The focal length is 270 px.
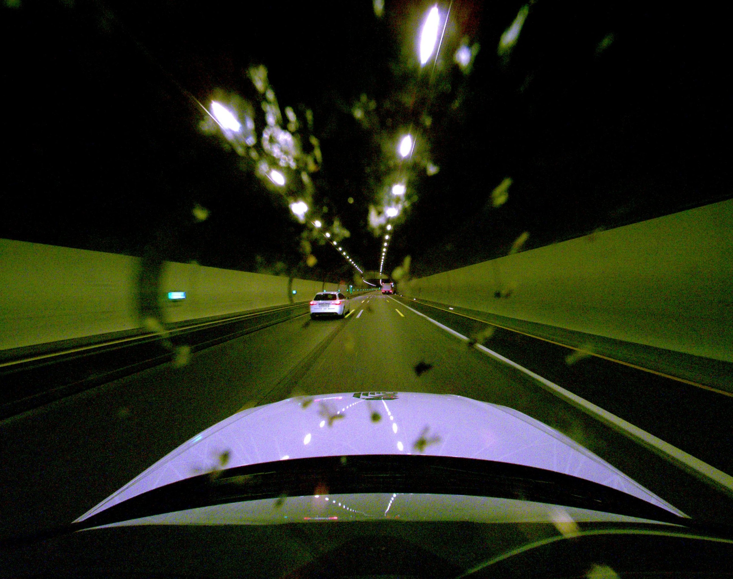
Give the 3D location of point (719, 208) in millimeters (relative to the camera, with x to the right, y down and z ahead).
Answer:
(6632, -1490, 5233)

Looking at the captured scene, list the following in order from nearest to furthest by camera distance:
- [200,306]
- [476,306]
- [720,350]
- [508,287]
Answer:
[720,350] → [508,287] → [200,306] → [476,306]

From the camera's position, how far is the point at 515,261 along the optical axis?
42.2ft

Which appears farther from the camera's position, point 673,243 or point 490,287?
point 490,287

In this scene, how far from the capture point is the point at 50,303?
8.52 m

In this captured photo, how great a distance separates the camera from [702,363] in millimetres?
4898

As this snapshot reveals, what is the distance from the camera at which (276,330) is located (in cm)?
1051

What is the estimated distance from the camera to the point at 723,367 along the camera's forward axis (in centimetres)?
467

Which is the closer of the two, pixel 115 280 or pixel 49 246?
pixel 49 246

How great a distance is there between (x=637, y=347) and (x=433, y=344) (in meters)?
4.55

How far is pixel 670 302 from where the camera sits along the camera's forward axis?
6204 mm

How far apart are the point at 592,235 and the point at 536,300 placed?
3.70 m

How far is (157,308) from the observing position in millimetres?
12665

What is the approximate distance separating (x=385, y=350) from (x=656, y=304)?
21.4ft

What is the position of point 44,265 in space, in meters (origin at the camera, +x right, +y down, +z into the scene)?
(-9.95, -0.69, 8.34)

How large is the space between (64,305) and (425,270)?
3054cm

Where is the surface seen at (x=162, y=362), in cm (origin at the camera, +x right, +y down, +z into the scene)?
(-450, 158, 591)

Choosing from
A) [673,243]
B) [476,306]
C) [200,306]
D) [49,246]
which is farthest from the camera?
[476,306]

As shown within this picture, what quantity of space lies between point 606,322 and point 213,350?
35.2ft

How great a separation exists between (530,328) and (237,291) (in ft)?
61.3

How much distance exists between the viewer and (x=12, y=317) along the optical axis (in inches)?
301

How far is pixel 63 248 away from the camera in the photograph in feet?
28.6

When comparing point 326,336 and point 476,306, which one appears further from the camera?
point 476,306
